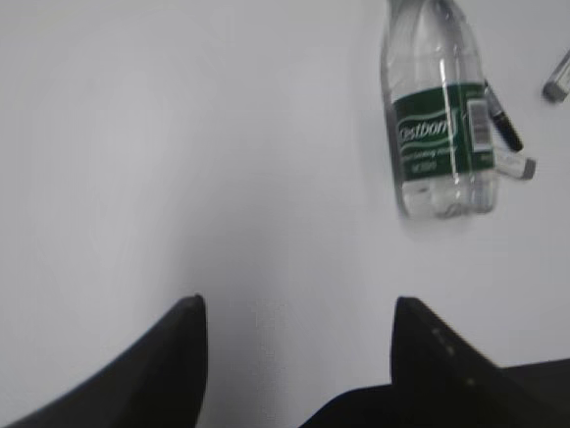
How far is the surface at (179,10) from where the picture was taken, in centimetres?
About 31.5 cm from the camera.
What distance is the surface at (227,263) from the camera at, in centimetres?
31.9 cm from the camera.
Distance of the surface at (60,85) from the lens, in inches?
I'd estimate 11.8 in.
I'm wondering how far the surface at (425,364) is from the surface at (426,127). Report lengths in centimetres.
The distance is about 22.7 cm.
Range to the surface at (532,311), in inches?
It's 14.4 in away.
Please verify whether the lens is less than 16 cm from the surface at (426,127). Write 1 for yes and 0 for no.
0
